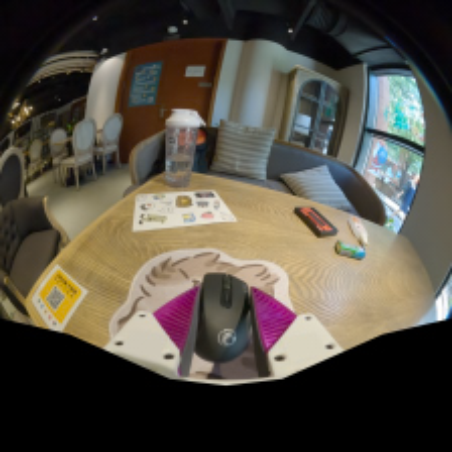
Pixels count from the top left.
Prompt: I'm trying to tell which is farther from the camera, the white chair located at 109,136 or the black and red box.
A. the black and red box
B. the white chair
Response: B

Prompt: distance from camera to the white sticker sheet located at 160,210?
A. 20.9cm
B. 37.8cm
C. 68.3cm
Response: B

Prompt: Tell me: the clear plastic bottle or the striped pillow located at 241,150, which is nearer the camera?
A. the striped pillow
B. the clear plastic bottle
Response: B

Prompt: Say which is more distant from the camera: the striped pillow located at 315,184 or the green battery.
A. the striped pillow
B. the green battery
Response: A

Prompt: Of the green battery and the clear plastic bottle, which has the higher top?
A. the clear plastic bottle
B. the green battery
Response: A

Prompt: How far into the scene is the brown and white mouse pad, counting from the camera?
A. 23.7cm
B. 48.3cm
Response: A

